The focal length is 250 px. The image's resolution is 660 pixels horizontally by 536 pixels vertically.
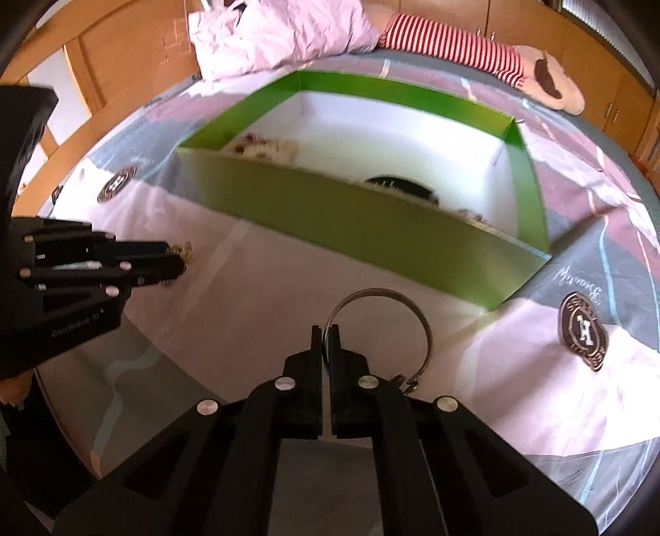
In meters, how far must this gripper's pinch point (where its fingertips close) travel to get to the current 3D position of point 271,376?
0.051

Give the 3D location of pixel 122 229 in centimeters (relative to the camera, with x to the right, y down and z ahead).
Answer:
(-23.9, -4.6, 22.6)

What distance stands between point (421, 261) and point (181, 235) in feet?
0.689

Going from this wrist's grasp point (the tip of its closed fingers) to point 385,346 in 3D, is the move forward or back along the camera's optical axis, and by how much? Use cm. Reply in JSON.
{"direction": "forward", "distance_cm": 2.5}

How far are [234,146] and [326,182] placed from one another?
15.4 cm

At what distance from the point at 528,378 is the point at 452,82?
2.040 ft

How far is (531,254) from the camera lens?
0.338 ft

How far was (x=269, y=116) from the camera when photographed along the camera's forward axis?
26.0 centimetres

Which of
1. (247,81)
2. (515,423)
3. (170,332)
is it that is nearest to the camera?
(515,423)

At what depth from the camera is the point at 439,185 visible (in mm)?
228

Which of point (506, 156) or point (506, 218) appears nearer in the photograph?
point (506, 218)

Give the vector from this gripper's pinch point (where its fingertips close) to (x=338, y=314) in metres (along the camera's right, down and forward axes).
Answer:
(0.007, -0.006, 0.038)

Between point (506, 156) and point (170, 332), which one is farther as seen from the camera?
point (506, 156)

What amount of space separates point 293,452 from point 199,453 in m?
0.100

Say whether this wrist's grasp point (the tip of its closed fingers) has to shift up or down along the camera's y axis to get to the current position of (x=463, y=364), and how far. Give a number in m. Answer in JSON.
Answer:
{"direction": "down", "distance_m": 0.027}

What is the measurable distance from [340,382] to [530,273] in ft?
0.407

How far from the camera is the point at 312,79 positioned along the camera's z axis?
0.262 metres

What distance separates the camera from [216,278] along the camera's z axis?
0.616 feet

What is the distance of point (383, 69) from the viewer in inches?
17.86

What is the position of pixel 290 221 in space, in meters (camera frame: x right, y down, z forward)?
(-0.026, -0.036, 0.187)

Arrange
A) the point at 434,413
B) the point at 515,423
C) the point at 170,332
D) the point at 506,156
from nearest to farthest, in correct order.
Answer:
1. the point at 434,413
2. the point at 515,423
3. the point at 170,332
4. the point at 506,156

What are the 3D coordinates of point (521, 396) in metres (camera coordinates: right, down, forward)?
(0.139, 0.091, 0.124)

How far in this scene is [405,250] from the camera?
15.3cm

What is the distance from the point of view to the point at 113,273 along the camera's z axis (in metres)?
0.094

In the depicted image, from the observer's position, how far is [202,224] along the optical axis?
21.8 centimetres

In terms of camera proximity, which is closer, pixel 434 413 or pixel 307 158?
pixel 434 413

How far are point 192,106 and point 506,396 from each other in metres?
0.647
